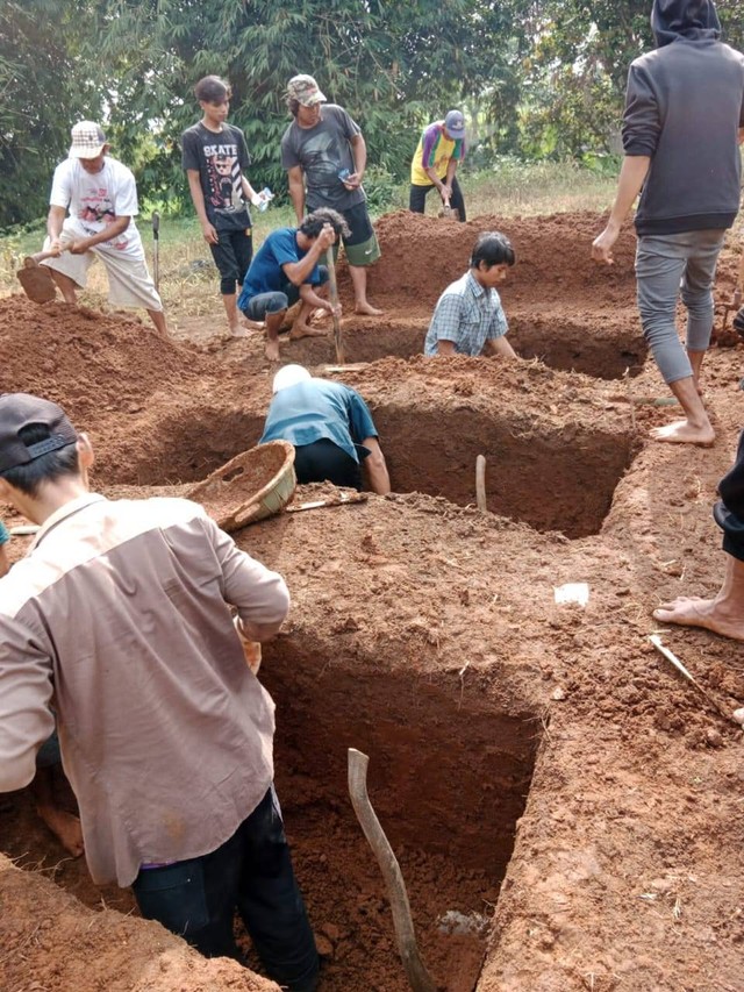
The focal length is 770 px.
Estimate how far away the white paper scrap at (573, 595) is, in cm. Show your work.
Endpoints: (553, 595), (589, 595)
True size: about 15.3 cm
Size in the image = 589 - 553 = 36 px
Distance from the camera = focal length * true size / size in the image = 770 * 15.3 / 36 = 327.2 cm
